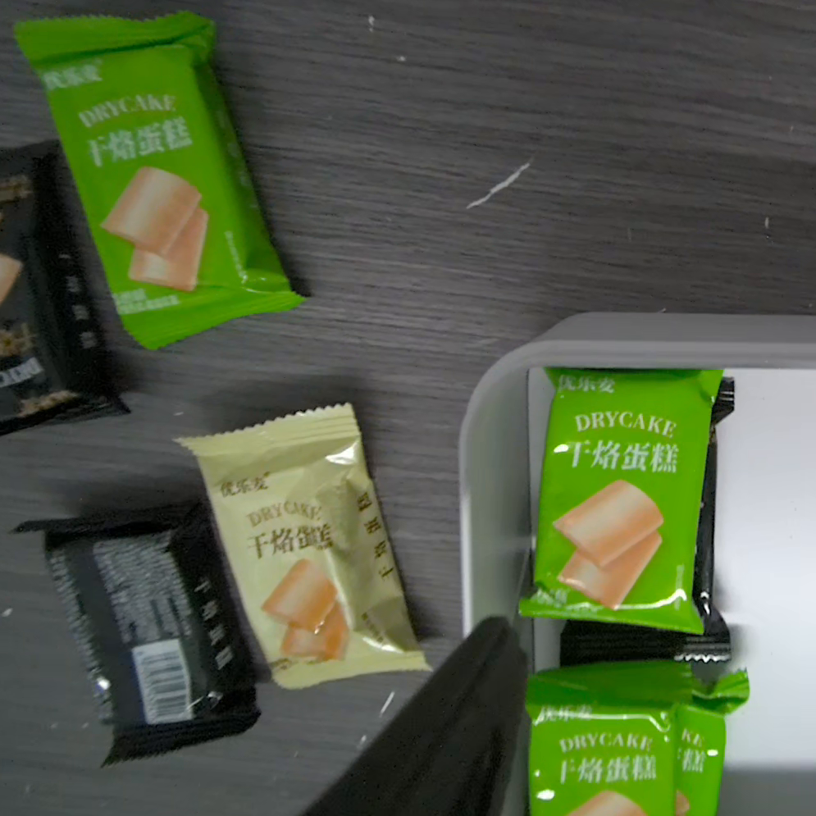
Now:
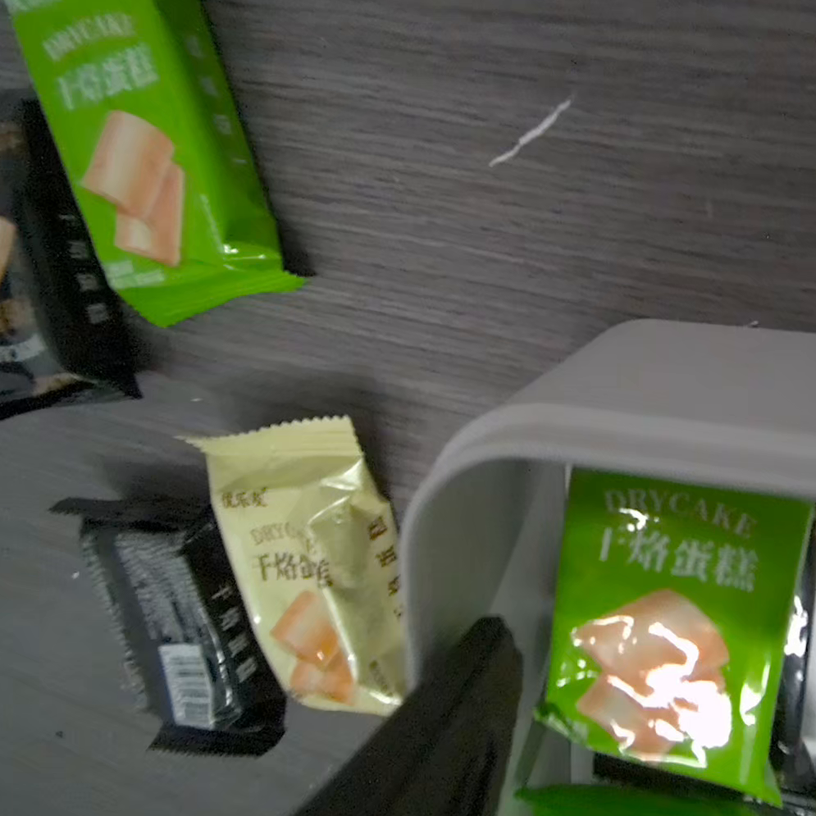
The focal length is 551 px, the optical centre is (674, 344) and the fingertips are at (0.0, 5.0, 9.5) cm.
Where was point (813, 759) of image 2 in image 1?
[723, 617]
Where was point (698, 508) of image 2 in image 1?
[638, 421]
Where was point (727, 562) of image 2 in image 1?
[659, 455]
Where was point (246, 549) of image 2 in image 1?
[242, 532]
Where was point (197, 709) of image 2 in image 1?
[171, 703]
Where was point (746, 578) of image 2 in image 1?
[672, 464]
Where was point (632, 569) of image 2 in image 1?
[595, 469]
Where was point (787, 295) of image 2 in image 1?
[683, 290]
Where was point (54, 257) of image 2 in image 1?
[54, 290]
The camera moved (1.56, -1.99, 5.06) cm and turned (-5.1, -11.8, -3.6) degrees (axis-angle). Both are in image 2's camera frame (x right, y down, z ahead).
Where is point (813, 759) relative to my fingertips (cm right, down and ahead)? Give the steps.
Same point in image 1: (723, 617)
Lens distortion: small
Without the rotation = (723, 617) rotated by (5.1, 11.8, 3.6) degrees = (821, 573)
Parallax in y = 573 - 759 = -186 px
Pixels from centre = 573 - 344 = 229 px
Depth = (focal length · move down - pixels from centre · move ahead) / parallax = (551 · (-1.99) - 229 · 5.06) / (-186) = (-1096.49 - 1158.74) / (-186) = -2255.23 / (-186) = 12.1 cm
Right of the camera ≈ 3.1 cm
Down from the camera ≈ 8.5 cm
From the fingertips = (right, down, depth) - fingertips = (3.1, 8.5, 12.1) - (0.0, 5.0, 9.5) = (3.1, 3.5, 2.6) cm
Between the fingers? no
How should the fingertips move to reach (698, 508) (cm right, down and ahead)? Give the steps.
Same point in image 1: (638, 421)
Lens distortion: small
Without the rotation = (638, 421) rotated by (5.1, 11.8, 3.6) degrees = (749, 373)
Parallax in y = 373 - 508 = -135 px
Pixels from centre = 373 - 344 = 29 px
Depth = (focal length · move down - pixels from centre · move ahead) / parallax = (551 · (-1.99) - 29 · 5.06) / (-135) = (-1096.49 - 146.74) / (-135) = -1243.23 / (-135) = 9.2 cm
Right of the camera ≈ 0.4 cm
Down from the camera ≈ 2.6 cm
From the fingertips = (right, down, depth) - fingertips = (0.4, 2.6, 9.2) - (0.0, 5.0, 9.5) = (0.4, -2.4, -0.3) cm
Between the fingers? no
